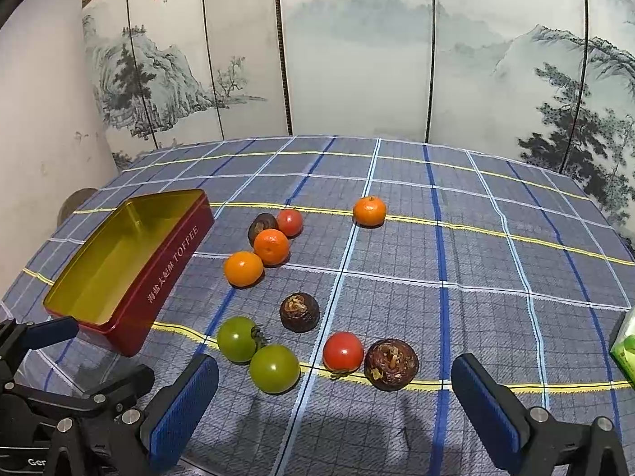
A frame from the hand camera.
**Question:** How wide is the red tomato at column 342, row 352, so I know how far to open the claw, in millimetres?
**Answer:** The red tomato at column 342, row 352: about 30 mm.

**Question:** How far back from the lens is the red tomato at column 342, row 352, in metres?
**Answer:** I'd estimate 0.193 m.

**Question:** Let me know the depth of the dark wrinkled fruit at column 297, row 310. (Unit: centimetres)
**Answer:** Roughly 22.7 cm from the viewpoint.

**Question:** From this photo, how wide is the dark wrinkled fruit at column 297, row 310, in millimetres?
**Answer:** 34 mm, roughly.

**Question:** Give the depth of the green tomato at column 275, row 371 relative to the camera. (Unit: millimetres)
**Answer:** Depth: 179 mm.

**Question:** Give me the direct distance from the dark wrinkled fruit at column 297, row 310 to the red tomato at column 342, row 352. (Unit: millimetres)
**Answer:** 57 mm or so.

